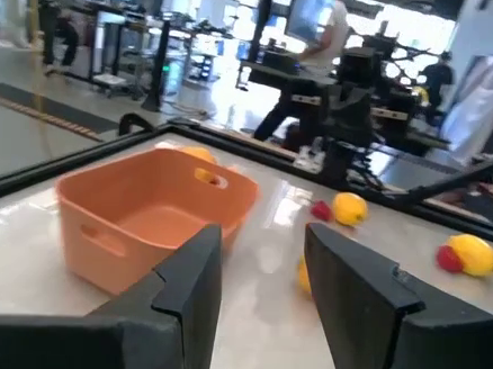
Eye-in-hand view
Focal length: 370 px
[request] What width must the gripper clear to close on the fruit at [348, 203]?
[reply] 5.3 cm
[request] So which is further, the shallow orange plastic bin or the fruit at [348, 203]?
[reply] The fruit
